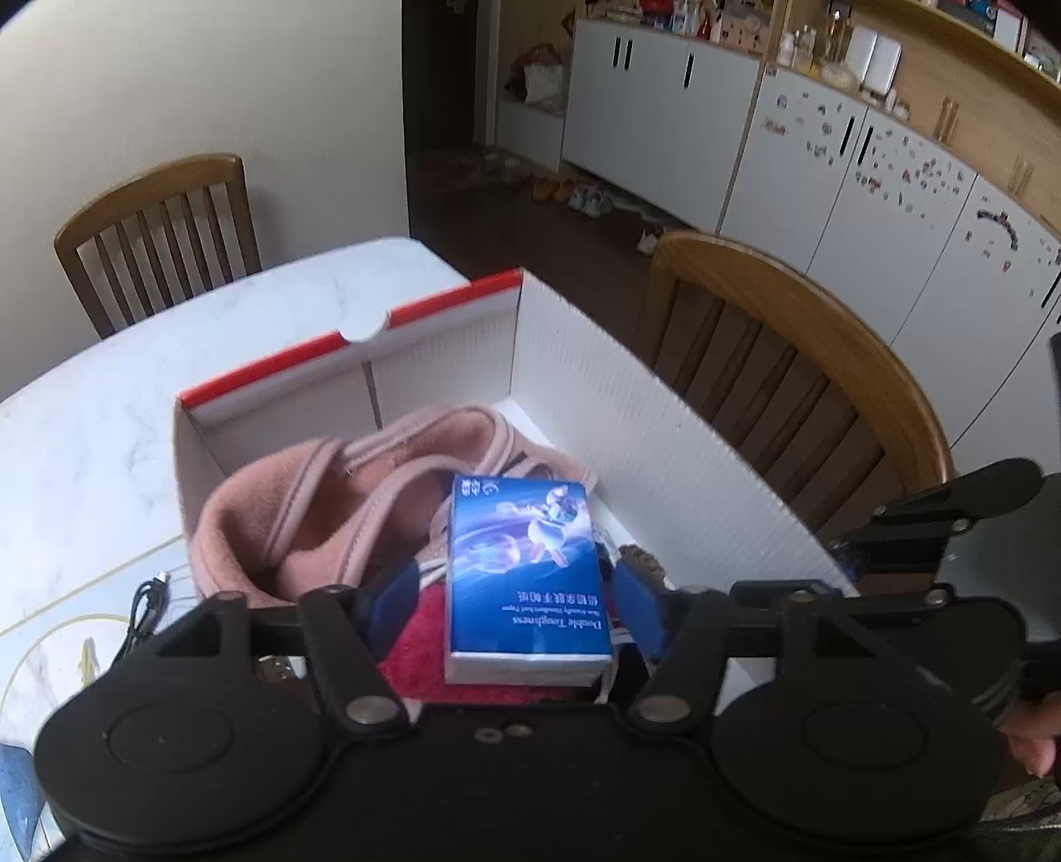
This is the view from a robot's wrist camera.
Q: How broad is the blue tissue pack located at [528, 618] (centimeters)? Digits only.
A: 5.1
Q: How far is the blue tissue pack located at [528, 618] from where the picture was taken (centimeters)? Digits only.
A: 14.5
